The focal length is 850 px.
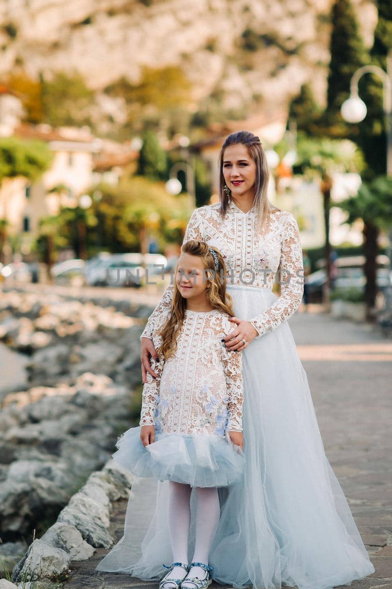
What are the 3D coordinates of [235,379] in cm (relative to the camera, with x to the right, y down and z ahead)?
(18, 40, 395)

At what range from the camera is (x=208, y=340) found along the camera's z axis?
397 centimetres

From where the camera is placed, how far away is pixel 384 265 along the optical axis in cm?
3058

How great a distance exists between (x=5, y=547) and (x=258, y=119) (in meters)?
59.8

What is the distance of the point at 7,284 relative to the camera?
154ft

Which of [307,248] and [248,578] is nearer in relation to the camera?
[248,578]

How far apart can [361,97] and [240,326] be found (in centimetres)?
2441

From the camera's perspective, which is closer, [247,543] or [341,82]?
[247,543]

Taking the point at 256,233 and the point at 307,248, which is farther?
the point at 307,248

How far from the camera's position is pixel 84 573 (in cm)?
426

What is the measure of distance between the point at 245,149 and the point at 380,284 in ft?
81.3

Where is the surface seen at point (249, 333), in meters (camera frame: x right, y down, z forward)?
(0.25, 0.18, 3.91)

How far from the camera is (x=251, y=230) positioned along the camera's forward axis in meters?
4.16

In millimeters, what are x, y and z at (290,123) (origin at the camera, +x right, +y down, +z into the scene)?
(4980, -8993, 44216)

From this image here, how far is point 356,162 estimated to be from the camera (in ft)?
96.4

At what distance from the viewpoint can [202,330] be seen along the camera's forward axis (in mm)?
3993

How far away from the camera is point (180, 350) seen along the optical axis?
400 cm

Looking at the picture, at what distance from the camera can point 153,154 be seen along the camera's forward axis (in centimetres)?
6393

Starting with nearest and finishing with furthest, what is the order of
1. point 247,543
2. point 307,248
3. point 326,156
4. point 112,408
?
point 247,543 → point 112,408 → point 326,156 → point 307,248

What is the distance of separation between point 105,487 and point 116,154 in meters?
71.2

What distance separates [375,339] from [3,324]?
1618cm

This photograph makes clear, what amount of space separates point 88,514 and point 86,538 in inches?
9.1

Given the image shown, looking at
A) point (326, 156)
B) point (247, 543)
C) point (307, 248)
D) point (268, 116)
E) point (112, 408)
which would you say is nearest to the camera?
point (247, 543)
